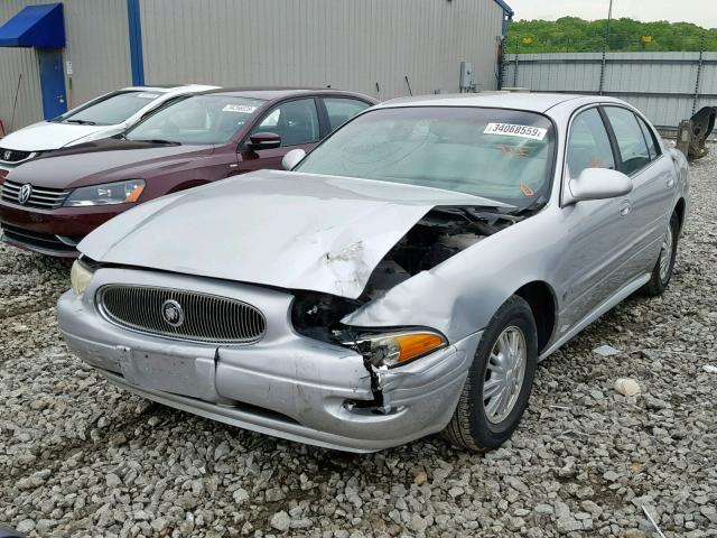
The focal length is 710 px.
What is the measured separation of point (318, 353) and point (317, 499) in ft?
2.28

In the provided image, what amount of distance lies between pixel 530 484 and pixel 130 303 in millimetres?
1777

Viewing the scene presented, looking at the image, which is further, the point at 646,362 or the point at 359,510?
the point at 646,362

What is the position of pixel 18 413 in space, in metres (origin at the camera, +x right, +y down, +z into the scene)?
(-1.65, 0.70, 3.45)

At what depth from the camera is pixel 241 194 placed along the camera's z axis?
3.36 m

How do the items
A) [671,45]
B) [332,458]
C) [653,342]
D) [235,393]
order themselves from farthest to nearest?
[671,45]
[653,342]
[332,458]
[235,393]

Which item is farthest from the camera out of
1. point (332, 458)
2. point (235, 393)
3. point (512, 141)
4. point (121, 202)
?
point (121, 202)

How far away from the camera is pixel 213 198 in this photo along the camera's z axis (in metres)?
3.34

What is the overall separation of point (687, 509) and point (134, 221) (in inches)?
102

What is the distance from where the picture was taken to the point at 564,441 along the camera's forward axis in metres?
3.21

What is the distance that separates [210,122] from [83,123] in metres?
2.73

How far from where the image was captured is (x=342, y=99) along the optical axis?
7.36 metres

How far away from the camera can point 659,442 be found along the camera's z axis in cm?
321

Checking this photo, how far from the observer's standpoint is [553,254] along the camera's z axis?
10.8 feet

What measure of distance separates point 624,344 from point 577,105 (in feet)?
4.93

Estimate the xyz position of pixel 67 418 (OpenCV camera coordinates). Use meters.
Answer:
(-1.40, 0.72, 3.40)

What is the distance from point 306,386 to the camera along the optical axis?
243cm

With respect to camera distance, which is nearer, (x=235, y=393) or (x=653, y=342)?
(x=235, y=393)

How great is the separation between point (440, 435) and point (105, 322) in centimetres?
145

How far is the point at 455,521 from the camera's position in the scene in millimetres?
2650

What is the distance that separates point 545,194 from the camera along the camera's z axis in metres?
3.47

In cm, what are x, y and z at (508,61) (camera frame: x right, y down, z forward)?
(488, -678, 2312)

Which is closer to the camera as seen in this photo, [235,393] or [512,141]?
[235,393]
